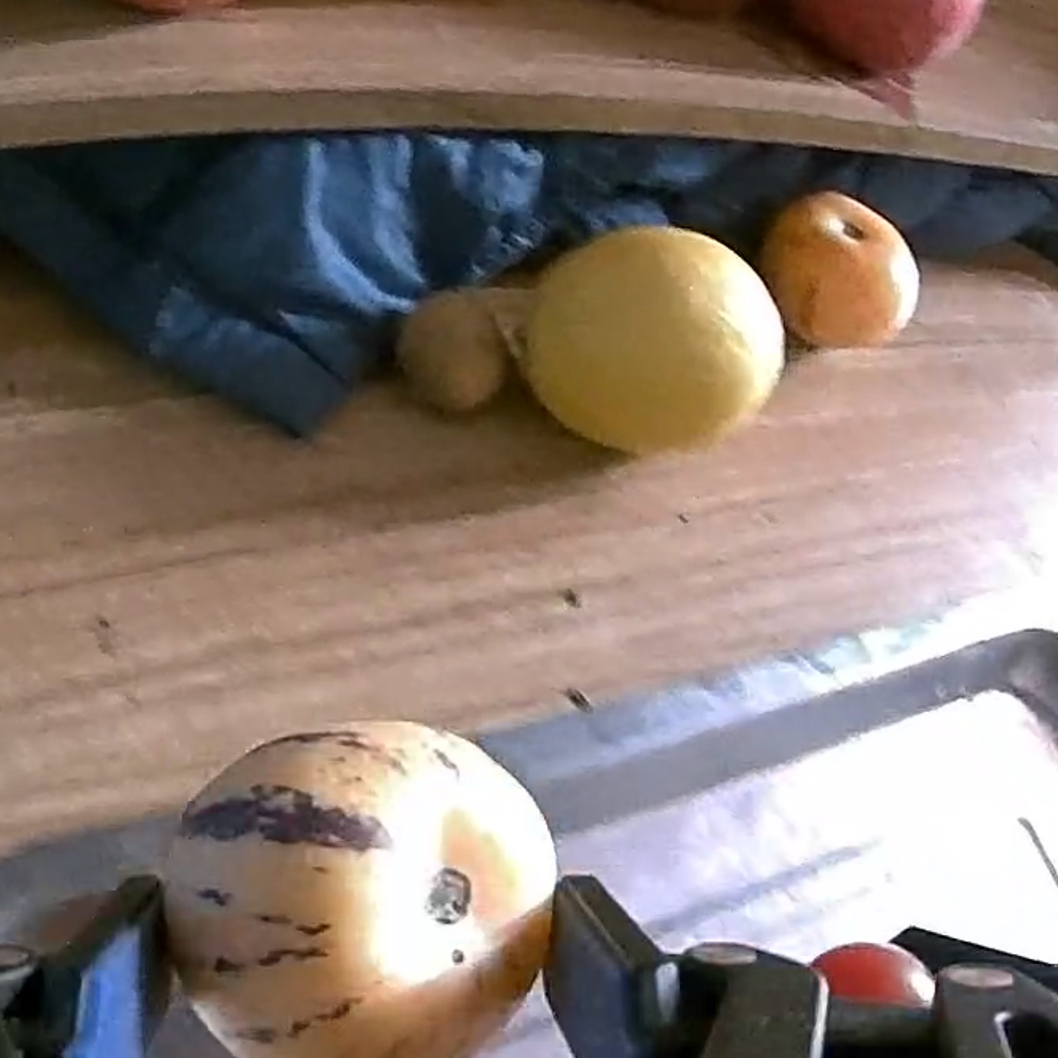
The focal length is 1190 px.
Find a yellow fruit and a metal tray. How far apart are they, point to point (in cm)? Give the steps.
Yellow fruit: pixel (653, 335), depth: about 25.6 cm
Metal tray: pixel (875, 782), depth: about 24.7 cm
Offset across the image: about 11.2 cm
Depth offset = 25.6 - 24.7 = 0.9 cm
Distance = sqrt(offset across the image^2 + depth offset^2) = sqrt(11.2^2 + 0.9^2) = 11.2 cm
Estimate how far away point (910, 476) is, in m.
0.308
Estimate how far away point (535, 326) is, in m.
0.265
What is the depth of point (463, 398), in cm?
27.4
